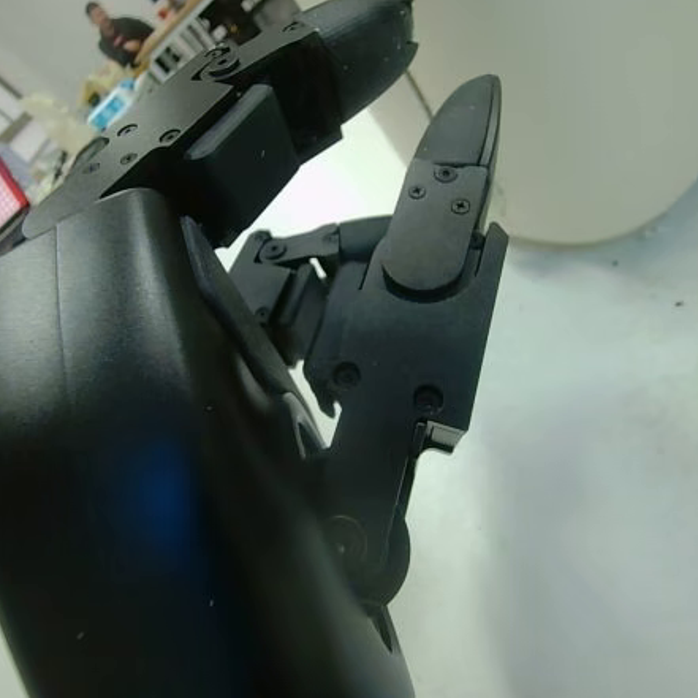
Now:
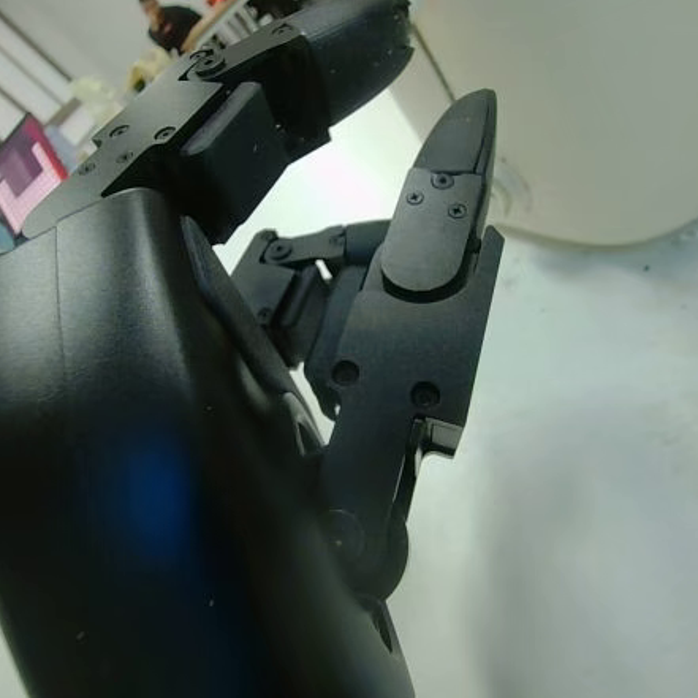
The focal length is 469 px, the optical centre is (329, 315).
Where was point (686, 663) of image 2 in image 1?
[685, 630]
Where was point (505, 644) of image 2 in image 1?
[514, 629]
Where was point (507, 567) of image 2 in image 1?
[509, 555]
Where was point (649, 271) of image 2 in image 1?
[618, 266]
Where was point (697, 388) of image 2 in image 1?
[672, 373]
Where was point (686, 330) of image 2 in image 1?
[657, 319]
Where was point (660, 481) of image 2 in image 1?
[646, 462]
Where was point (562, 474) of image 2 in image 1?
[554, 462]
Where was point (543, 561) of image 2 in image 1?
[544, 546]
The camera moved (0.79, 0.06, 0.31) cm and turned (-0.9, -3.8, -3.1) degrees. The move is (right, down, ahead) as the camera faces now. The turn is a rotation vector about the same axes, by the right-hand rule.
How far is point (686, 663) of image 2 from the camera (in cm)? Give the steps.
Match in image 1: (685, 630)
Lens distortion: too large to triangulate
Estimated depth ~ 9.4 cm
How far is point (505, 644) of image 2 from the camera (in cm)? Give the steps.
Match in image 1: (514, 629)
Lens distortion: small
Without the rotation = (514, 629) rotated by (0.9, 3.8, 3.1) degrees = (531, 637)
Parallax in x = 531 - 505 = 26 px
Pixels from centre = 531 - 329 = 202 px
Depth = (focal length * move right - pixels from centre * move ahead) / parallax = (469 * 0.79 - 202 * 0.31) / 26 = (370.51 - 62.62) / 26 = 307.89 / 26 = 11.8 cm
